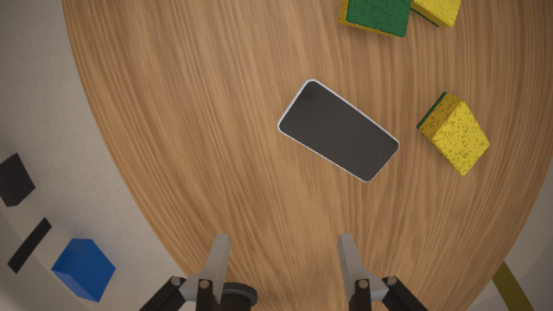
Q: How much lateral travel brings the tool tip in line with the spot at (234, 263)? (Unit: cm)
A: 8.2 centimetres left.
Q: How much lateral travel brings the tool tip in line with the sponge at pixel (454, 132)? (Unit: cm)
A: 20.1 centimetres right.
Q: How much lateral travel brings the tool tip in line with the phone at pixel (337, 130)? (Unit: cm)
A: 6.1 centimetres right.
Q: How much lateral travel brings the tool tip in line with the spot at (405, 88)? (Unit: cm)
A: 14.3 centimetres right.
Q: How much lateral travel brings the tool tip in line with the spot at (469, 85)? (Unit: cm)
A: 24.9 centimetres right.
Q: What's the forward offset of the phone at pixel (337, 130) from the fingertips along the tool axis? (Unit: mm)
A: 154 millimetres.
